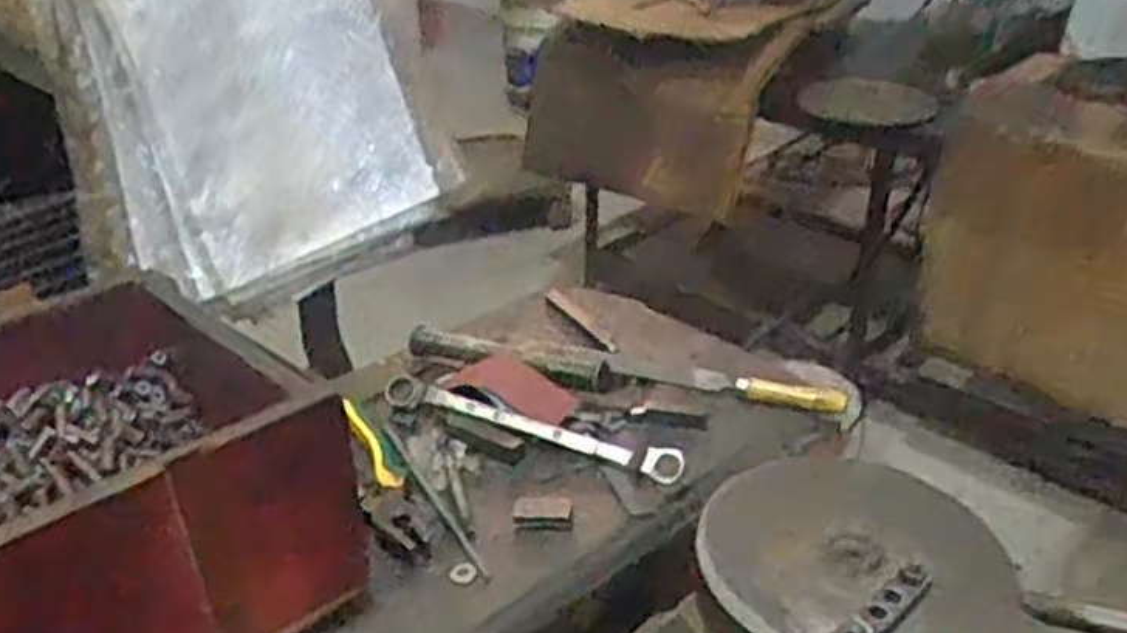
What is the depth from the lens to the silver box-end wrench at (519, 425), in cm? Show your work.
Edges: (384, 390), (685, 472)
Physical span across the line of sight: about 24.7 cm
Span in the image = sqrt((685 - 384)^2 + (472 - 390)^2) = 312 px
Focal length: about 1040 px
Distance = focal length * physical span / span in the image = 1040 * 24.7 / 312 = 82.3 cm
